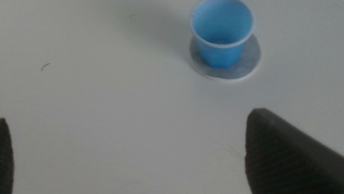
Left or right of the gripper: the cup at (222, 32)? right
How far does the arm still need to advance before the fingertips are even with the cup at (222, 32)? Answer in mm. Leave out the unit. 364
